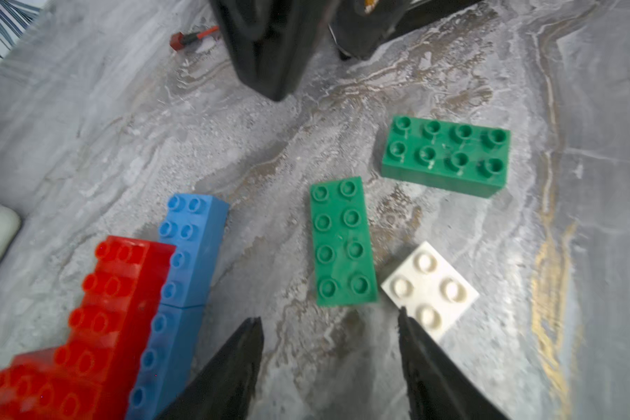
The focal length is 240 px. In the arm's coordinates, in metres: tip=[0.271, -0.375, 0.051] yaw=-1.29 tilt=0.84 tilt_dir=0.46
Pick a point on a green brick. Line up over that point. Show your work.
Green brick: pixel (444, 155)
Going straight down, the gripper lands at: (345, 321)
Error right in the picture ~ 0.060 m
Error up in the picture ~ 0.079 m
Picture right, in the arm's axes = (cos(yaw), sin(yaw)) = (cos(-1.29), sin(-1.29)) = (0.277, -0.961)
Picture up, in the arm's axes = (-sin(yaw), cos(yaw)) = (0.961, 0.277)
Move = error right * picture right + error up * picture up = 0.060 * (0.277, -0.961) + 0.079 * (0.961, 0.277) = (0.093, -0.036) m
Goal = tip + move = (0.271, -0.375) + (0.093, -0.036) = (0.364, -0.411) m
Distance to move = sqrt(0.093**2 + (-0.036)**2) = 0.100 m
Lined up to begin with (within 0.02 m)? 0.100 >= 0.02, so no
